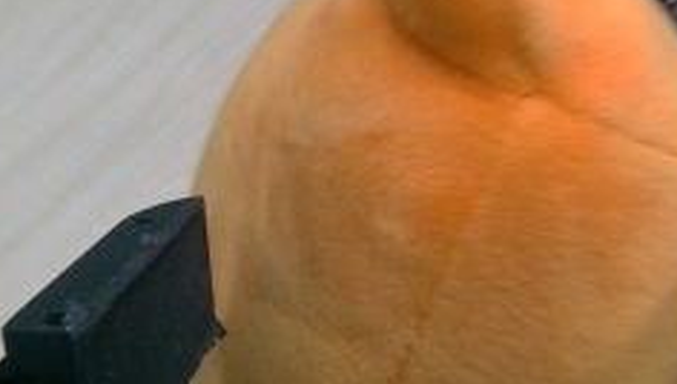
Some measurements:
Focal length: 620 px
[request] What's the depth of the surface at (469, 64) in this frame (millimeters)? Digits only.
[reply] 85
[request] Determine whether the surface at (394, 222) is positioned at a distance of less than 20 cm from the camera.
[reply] yes
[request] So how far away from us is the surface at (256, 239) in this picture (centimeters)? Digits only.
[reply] 9.9
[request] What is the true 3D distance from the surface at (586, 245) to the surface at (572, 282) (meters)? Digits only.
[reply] 0.011
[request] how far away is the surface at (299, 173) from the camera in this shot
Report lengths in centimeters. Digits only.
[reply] 11.0
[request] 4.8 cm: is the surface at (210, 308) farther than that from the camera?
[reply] yes
